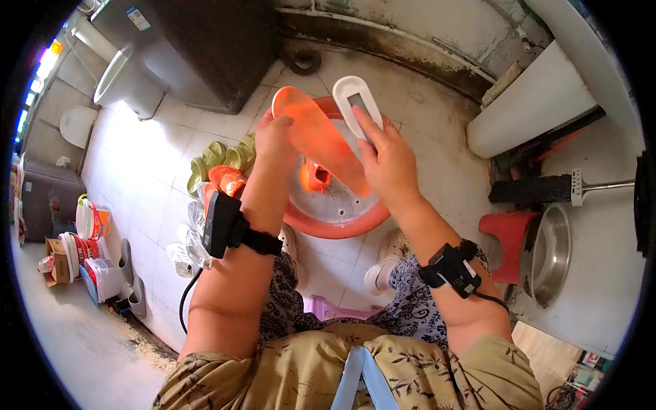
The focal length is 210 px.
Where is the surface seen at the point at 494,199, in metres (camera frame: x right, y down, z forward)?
(0.762, -0.023, 0.766)

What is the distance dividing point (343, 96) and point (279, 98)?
0.100 m

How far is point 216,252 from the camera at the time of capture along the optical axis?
0.202m

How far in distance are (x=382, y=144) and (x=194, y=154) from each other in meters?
0.872

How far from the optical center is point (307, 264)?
0.752 m

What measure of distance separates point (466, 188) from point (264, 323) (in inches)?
34.96

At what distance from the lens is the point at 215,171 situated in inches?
26.78

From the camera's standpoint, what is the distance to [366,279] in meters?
0.726

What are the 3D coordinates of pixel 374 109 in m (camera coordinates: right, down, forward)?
(0.061, -0.133, 0.271)

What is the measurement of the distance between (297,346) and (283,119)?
11.81 inches

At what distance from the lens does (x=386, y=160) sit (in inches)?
9.85

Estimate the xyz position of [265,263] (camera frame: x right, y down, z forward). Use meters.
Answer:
(-0.085, 0.076, 0.255)

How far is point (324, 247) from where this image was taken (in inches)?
29.85

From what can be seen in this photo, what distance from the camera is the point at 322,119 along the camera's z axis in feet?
1.098

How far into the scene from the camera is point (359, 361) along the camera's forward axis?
19.9 centimetres

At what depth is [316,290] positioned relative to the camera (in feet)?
2.440
